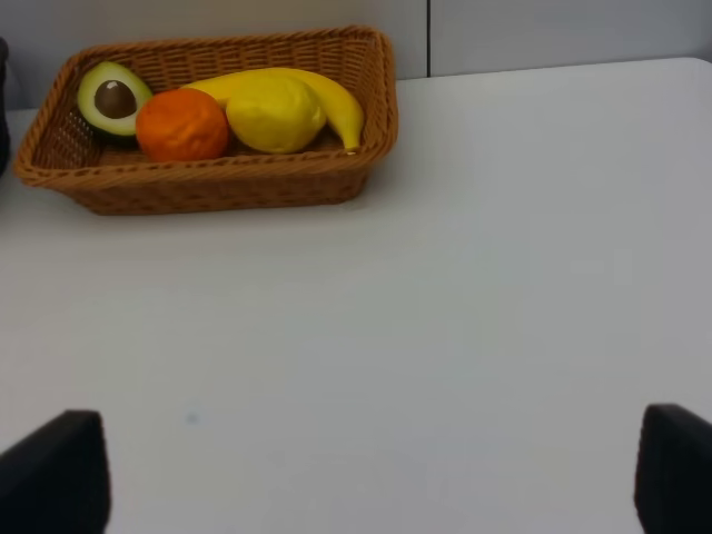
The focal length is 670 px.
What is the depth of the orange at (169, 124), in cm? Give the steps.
Actual size ≈ 7.3 cm
Opposite edges: (136, 126), (227, 123)
Size in the image = √((227 − 136)² + (126 − 123)²) = 91 px
Depth = focal length × actual size / size in the image = 670 × 7.3 / 91 = 53.7 cm
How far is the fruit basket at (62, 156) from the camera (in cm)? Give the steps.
Actual size ≈ 29.6 cm
Opposite edges: (24, 138), (396, 111)
Size in the image = √((396 − 24)² + (138 − 111)²) = 373 px
Depth = focal length × actual size / size in the image = 670 × 29.6 / 373 = 53.2 cm
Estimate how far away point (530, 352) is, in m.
0.44
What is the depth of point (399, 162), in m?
0.59
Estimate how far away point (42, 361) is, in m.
0.47
